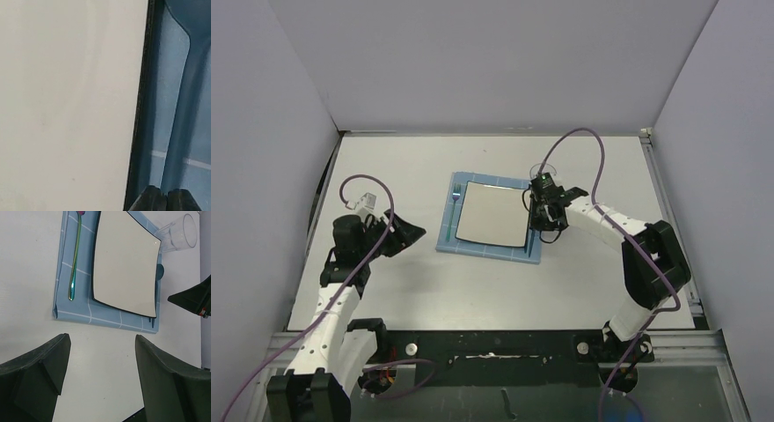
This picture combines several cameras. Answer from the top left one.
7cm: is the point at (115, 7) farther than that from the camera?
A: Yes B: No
A
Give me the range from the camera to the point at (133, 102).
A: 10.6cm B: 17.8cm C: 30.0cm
B
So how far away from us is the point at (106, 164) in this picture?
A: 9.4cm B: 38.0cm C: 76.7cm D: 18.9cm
D
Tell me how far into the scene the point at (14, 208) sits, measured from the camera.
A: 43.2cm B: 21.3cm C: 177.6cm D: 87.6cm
B
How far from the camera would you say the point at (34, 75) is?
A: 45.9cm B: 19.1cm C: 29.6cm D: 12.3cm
B
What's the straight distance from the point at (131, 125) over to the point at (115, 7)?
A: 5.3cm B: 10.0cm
A
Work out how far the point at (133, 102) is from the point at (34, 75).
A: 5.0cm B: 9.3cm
A
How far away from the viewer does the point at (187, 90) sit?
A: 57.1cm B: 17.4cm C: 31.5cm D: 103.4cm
B
